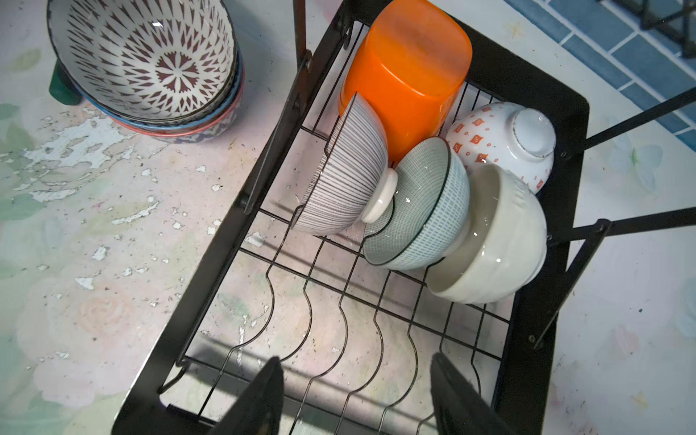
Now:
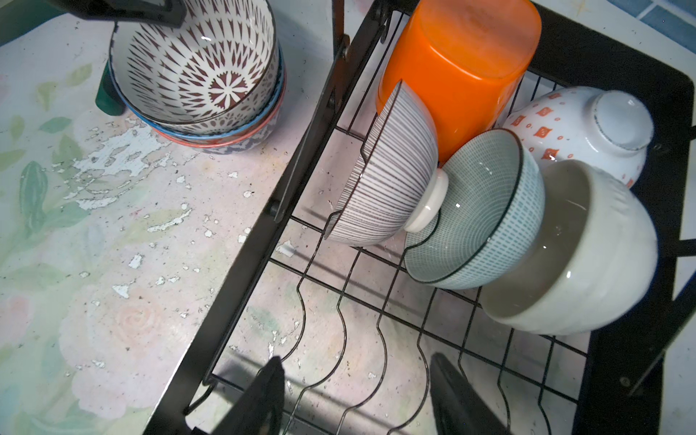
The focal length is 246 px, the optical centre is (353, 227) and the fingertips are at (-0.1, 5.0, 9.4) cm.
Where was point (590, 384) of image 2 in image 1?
[510, 345]
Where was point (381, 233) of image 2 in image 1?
[340, 223]
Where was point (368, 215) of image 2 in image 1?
[328, 208]
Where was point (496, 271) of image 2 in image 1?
[431, 253]
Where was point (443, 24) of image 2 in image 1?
[393, 45]
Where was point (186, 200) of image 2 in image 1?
[152, 193]
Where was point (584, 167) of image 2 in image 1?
[498, 170]
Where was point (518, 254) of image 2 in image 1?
[448, 239]
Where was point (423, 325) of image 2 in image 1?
[379, 303]
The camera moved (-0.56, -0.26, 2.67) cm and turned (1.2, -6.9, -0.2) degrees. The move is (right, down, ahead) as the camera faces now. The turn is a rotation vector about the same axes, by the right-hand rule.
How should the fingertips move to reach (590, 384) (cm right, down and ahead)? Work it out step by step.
In image 1: (510, 345)
Lens distortion: small
With the camera's turn undone = (510, 345) rotated by (-1.2, 6.9, 0.2) degrees = (557, 363)
Disparity in x = 557 - 590 = -33 px
Pixels from centre = 557 - 353 = 204 px
Depth = (focal length * move right - pixels from centre * move ahead) / disparity = (246 * (-0.56) - 204 * 2.67) / (-33) = (-137.76 - 544.68) / (-33) = -682.44 / (-33) = 20.7 cm
Right of the camera ≈ 20.0 cm
Down from the camera ≈ 12.4 cm
From the fingertips = (right, down, depth) - fingertips = (20.0, 12.4, 20.7) - (-0.1, 5.0, 9.4) = (20.1, 7.4, 11.3) cm
Is that point where the fingertips would close? no
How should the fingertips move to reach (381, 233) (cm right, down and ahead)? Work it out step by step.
In image 1: (340, 223)
Lens distortion: small, but non-square pixels can throw off triangulation
Depth by eye ≈ 15.3 cm
Right of the camera = (x - centre x) * depth / focal length = (381 - 353) * 15.3 / 246 = 1.7 cm
Down from the camera = (y - centre y) * depth / focal length = (233 - 227) * 15.3 / 246 = 0.4 cm
From the fingertips = (right, down, depth) - fingertips = (1.7, 0.4, 15.3) - (-0.1, 5.0, 9.4) = (1.8, -4.6, 5.9) cm
Is that point where the fingertips would close? no
